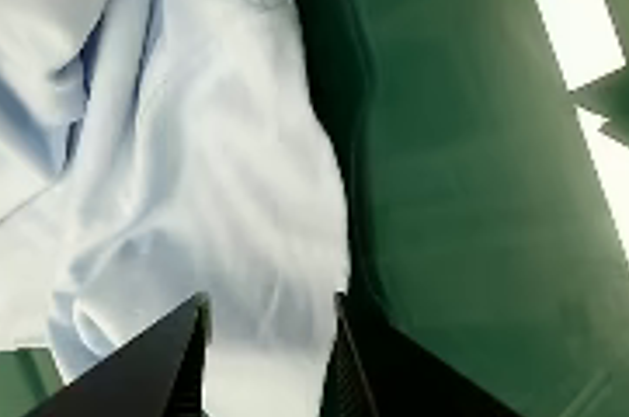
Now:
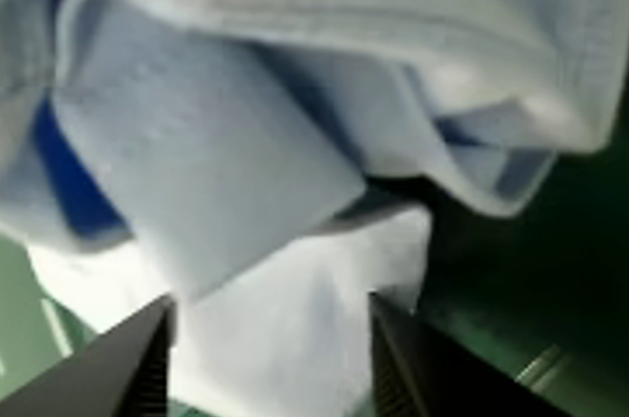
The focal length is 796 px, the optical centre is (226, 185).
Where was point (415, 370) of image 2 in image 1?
on the gripper
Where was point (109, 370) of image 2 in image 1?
on the gripper
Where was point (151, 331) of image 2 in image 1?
on the gripper
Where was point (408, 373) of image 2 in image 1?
on the gripper
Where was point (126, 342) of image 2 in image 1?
on the gripper
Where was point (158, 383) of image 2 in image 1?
on the gripper
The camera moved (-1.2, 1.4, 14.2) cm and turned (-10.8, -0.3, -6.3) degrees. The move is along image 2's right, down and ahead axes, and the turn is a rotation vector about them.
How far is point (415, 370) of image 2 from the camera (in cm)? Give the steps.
Same point in image 1: it moves with the camera, so can't triangulate
Depth ~ 15.3 cm
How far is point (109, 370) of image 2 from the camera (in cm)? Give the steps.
Same point in image 1: it moves with the camera, so can't triangulate
Depth ~ 15.1 cm
